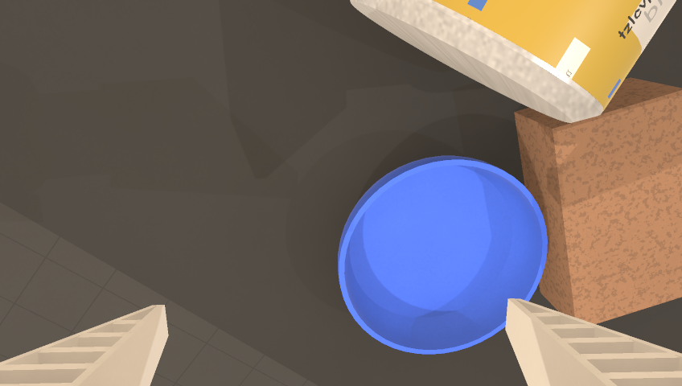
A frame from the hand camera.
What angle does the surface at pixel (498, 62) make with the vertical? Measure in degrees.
44°

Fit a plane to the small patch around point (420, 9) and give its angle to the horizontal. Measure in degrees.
57°

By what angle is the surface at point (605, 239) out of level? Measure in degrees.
0°

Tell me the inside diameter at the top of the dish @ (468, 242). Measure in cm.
6 centimetres

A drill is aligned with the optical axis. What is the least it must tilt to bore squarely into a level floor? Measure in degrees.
21°

